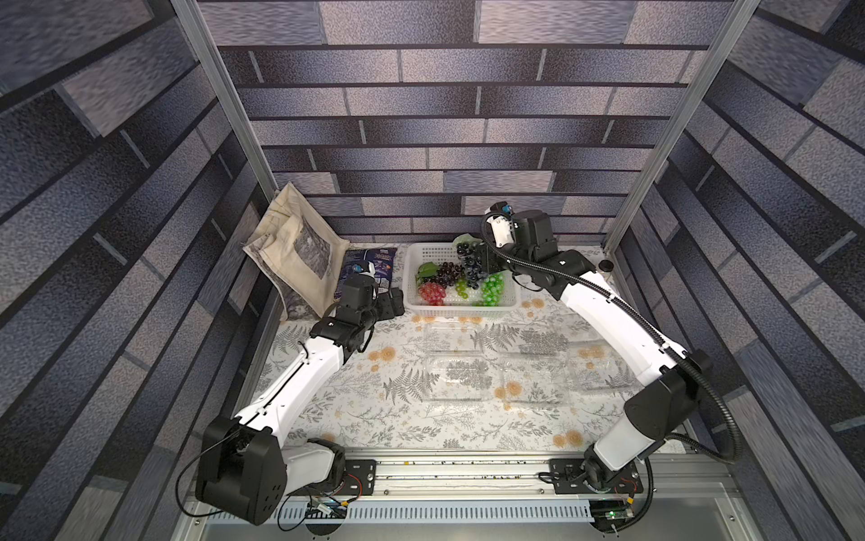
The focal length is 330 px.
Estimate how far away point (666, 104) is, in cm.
88.6
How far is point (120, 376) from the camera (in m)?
0.573
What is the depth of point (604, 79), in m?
0.844
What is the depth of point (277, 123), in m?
0.916
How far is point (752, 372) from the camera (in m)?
0.700
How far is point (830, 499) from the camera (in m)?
0.565
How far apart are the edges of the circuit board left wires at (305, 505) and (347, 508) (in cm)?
9.0
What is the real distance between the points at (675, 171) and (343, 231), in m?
1.084
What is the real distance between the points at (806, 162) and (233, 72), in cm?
124.0
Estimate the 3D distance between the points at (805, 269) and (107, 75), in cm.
126.1
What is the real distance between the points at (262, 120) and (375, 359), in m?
0.744
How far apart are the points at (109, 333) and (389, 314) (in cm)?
48.7
